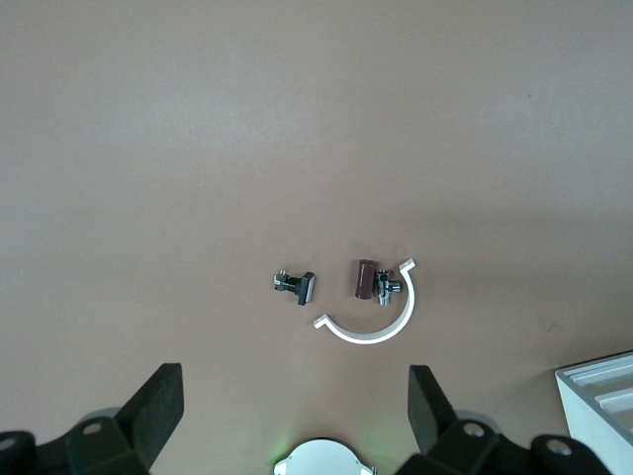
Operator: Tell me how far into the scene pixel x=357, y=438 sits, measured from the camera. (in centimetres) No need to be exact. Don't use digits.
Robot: seventy-two centimetres
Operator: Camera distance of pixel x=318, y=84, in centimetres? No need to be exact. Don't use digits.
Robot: fifty-nine centimetres
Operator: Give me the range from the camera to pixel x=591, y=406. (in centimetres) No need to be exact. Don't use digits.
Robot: fifty-six centimetres
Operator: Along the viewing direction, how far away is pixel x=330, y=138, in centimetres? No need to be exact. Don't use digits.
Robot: sixty-one centimetres
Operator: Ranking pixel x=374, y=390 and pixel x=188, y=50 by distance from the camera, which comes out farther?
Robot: pixel x=374, y=390
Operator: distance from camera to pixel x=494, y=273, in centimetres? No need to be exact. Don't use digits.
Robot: sixty-four centimetres
